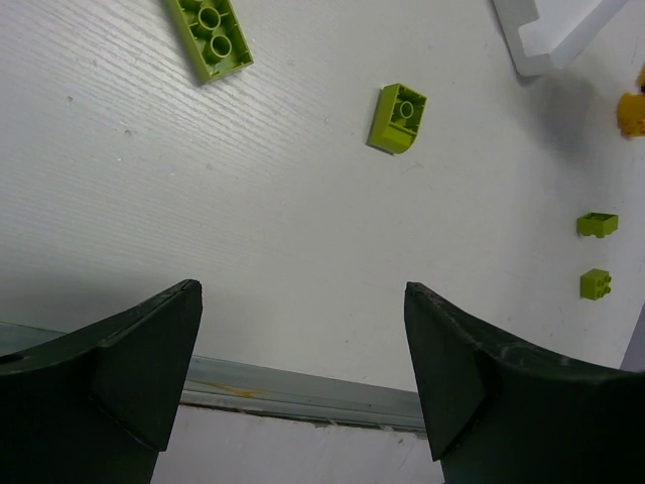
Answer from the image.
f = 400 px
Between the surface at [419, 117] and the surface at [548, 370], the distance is twenty-nine centimetres.
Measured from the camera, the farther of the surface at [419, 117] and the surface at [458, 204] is the surface at [458, 204].
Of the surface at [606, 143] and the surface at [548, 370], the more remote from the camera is the surface at [606, 143].
